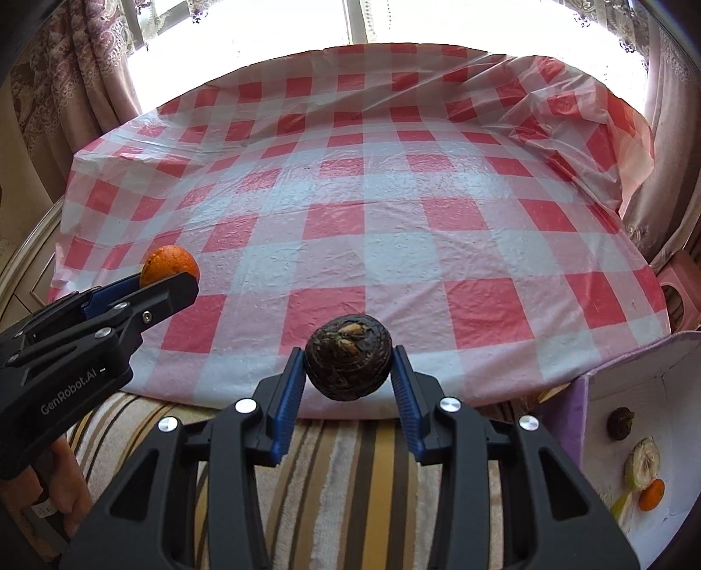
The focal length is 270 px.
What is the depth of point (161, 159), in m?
0.379
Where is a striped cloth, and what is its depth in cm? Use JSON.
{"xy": [351, 482], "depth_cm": 10.8}
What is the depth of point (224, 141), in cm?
45.1
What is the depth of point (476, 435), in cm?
6.2
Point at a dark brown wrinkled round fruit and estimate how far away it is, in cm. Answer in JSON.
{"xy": [348, 355], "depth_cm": 10.7}
